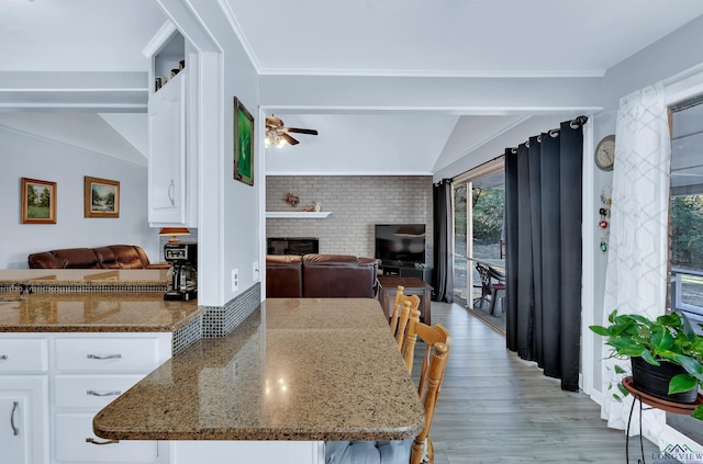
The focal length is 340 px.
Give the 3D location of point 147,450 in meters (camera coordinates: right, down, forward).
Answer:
(-0.84, 0.90, 1.41)

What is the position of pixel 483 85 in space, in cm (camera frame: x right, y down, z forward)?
(91, -101, 234)

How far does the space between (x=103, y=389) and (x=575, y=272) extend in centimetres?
296

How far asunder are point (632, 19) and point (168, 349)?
274cm

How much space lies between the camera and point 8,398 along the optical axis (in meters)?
1.43

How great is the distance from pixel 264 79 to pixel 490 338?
349 centimetres

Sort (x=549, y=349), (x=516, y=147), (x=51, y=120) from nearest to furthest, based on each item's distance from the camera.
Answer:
(x=549, y=349) → (x=516, y=147) → (x=51, y=120)

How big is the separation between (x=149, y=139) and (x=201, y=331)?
3.19 feet

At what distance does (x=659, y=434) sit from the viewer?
6.62 ft

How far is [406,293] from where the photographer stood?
3.97 metres

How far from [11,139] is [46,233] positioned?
1.17 meters

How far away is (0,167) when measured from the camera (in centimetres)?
382

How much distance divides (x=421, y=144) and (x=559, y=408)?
422cm

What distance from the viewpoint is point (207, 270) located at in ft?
5.21

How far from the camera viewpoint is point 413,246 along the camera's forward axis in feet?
20.9

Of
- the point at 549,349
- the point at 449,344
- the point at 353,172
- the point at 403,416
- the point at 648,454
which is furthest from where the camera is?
the point at 353,172

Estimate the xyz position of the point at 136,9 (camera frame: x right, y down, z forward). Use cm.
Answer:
(-103, -107, 164)

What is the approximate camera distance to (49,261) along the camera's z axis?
4059 mm

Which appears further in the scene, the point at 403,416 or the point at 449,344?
the point at 449,344

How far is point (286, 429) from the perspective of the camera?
2.82 ft

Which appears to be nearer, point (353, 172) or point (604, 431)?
point (604, 431)

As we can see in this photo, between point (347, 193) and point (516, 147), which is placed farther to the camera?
point (347, 193)

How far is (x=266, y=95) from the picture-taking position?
2287mm
